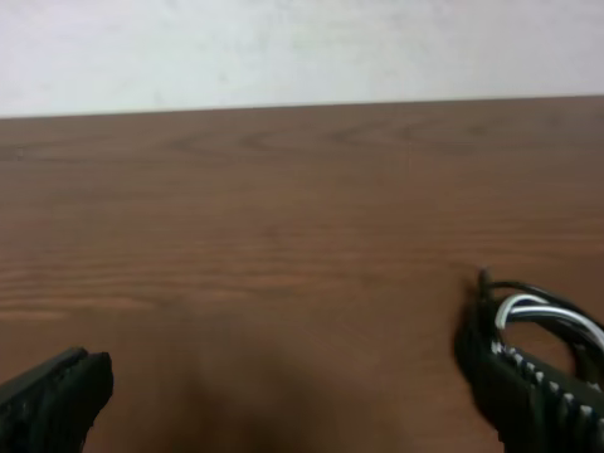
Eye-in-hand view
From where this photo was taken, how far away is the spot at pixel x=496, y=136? 54.8 centimetres
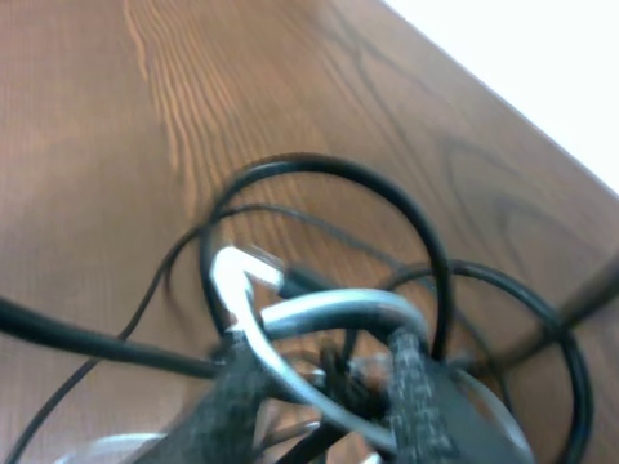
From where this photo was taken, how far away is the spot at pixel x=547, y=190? 36.2 centimetres
